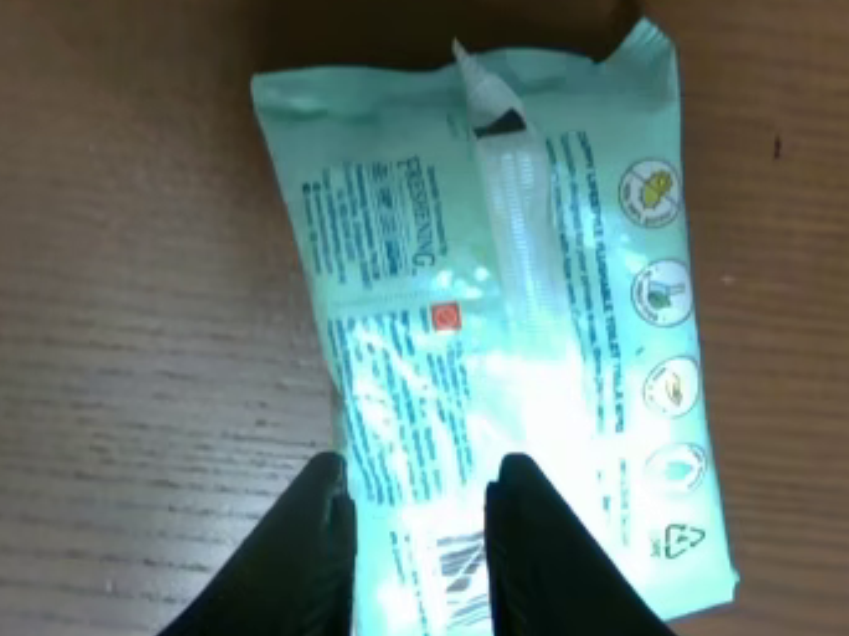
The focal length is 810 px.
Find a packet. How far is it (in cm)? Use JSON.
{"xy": [482, 175], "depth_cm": 14.7}
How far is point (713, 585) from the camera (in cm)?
17.3
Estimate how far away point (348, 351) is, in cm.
15.0
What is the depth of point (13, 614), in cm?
17.0
